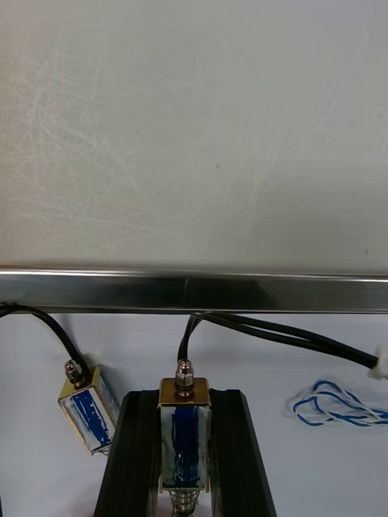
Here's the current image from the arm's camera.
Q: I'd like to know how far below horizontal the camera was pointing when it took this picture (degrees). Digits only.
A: 78
